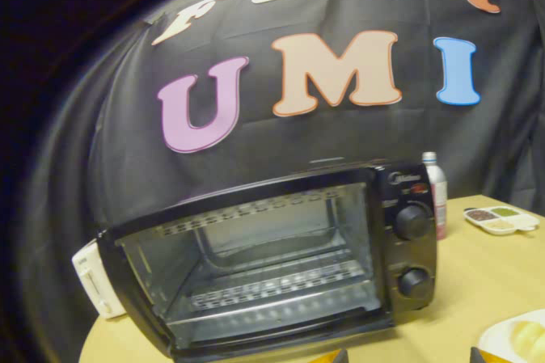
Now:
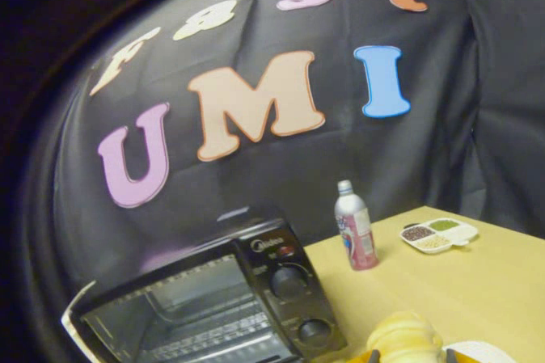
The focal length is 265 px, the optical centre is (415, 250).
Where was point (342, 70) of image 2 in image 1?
[421, 55]
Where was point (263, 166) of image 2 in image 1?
[335, 131]
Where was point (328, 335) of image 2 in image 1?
[429, 286]
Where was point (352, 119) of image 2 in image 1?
[426, 101]
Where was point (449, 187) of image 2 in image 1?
[502, 181]
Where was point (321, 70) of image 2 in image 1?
[402, 52]
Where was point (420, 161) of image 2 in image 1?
[483, 152]
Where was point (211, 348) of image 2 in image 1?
[271, 298]
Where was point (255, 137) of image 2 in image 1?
[334, 101]
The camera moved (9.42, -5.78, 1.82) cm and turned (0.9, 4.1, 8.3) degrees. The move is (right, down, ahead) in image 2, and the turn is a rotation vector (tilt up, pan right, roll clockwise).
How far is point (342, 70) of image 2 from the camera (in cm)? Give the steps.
Same point in image 1: (421, 55)
Lens distortion: too large to triangulate
Depth by eye ≈ 56.1 cm
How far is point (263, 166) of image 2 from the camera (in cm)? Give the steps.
Same point in image 1: (335, 131)
Lens distortion: too large to triangulate
Depth by eye ≈ 57.2 cm
